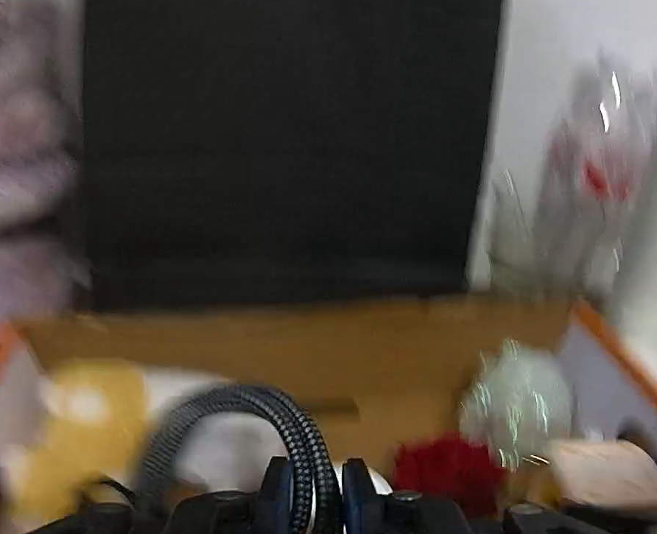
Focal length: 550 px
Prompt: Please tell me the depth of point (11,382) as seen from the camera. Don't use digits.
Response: twenty-three centimetres

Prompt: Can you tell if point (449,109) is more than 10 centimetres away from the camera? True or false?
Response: true

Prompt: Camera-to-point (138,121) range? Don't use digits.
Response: thirty-one centimetres

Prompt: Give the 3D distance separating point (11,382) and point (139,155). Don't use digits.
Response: fifteen centimetres

